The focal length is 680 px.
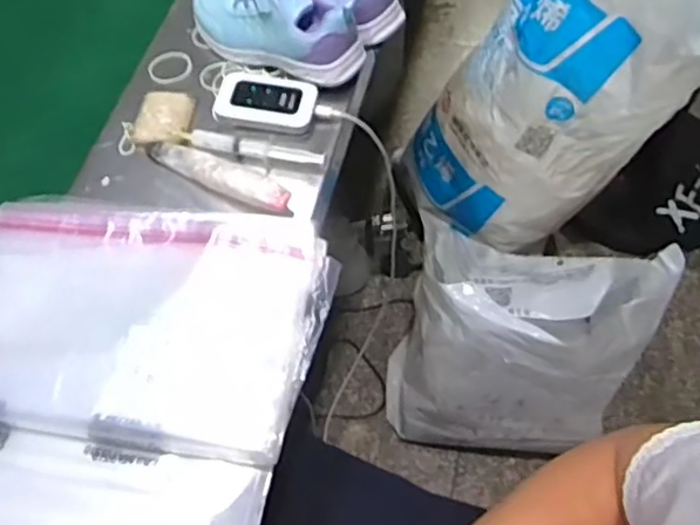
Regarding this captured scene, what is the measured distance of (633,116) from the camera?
3.289ft

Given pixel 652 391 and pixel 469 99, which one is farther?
pixel 652 391

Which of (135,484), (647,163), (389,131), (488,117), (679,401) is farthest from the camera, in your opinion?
(389,131)

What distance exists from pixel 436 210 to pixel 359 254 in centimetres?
17.4

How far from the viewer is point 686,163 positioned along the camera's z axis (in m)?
1.47

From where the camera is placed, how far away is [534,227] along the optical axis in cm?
123.9

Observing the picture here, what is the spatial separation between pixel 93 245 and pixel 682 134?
1.32 metres

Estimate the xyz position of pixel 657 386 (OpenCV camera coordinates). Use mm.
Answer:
(574, 231, 1268)

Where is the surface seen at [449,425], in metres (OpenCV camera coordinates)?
(0.169, 0.278, 1.151)

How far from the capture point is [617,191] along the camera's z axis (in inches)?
57.30

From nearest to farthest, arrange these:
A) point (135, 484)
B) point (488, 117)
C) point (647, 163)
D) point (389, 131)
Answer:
point (135, 484)
point (488, 117)
point (647, 163)
point (389, 131)

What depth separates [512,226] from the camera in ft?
4.04

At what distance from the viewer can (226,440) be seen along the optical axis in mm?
521

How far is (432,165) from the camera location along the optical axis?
128.3 centimetres

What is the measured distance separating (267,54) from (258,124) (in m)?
0.09

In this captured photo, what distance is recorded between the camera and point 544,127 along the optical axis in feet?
3.51

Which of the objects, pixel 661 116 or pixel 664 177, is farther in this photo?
pixel 664 177

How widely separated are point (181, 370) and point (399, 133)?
1173mm

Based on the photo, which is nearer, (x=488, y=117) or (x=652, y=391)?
(x=488, y=117)

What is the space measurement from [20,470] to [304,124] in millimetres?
396

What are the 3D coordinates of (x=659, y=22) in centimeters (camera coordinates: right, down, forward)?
(48.5, -37.6, 107.0)

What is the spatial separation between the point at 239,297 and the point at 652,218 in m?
1.15

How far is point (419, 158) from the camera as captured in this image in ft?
4.32
